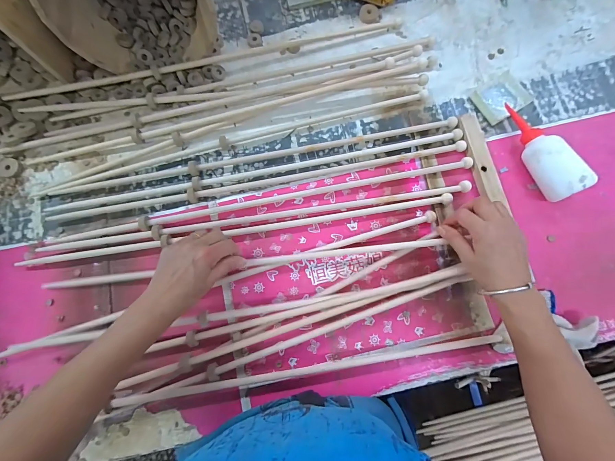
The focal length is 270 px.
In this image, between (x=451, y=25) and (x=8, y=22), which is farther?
(x=451, y=25)

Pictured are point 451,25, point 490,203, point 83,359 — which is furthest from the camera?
point 451,25

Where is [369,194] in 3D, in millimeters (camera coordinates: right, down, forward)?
(106, -61, 467)

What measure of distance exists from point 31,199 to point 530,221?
2.749 ft

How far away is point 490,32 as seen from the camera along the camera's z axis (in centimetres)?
51.4

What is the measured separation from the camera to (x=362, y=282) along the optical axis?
0.441 meters

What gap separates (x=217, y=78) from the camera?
500 mm

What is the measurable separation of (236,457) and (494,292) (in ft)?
1.125

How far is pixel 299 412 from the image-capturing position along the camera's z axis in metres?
0.301

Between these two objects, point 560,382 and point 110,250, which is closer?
point 560,382

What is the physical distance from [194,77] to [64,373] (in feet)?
1.553

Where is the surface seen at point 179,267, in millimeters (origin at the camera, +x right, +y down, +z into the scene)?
(-165, 48, 354)

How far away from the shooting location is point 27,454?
25.3 centimetres

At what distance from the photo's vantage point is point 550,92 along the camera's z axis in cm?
49.1

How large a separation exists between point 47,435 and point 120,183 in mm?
356

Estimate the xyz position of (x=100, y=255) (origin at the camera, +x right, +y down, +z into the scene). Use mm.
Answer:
(-340, 40, 450)

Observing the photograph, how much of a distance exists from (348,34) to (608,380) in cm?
101.1

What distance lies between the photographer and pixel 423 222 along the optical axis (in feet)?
1.480

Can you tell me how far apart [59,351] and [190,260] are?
0.999ft

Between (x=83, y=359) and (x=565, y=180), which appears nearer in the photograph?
(x=83, y=359)

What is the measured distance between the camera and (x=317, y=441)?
248 mm

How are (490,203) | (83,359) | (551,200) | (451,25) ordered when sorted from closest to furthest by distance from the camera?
(83,359)
(490,203)
(551,200)
(451,25)

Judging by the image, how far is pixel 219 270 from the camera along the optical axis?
0.383 meters
